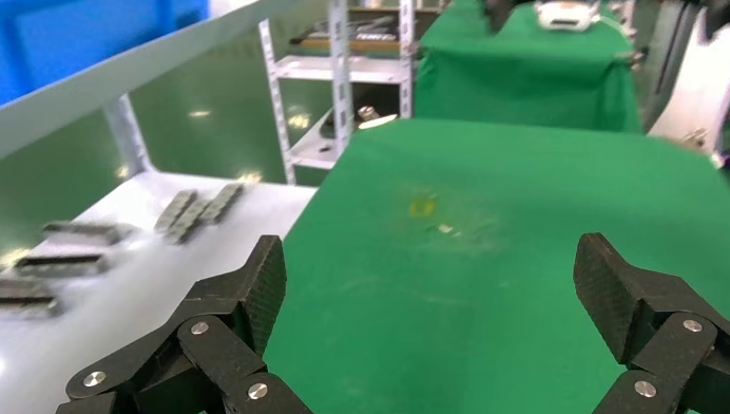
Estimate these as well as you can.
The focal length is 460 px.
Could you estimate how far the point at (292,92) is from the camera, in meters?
3.265 m.
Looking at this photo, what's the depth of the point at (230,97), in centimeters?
335.6 cm.
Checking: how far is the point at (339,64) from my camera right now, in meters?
0.757 m.
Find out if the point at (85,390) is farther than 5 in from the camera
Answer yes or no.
No.
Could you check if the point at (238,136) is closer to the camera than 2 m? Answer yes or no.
No.
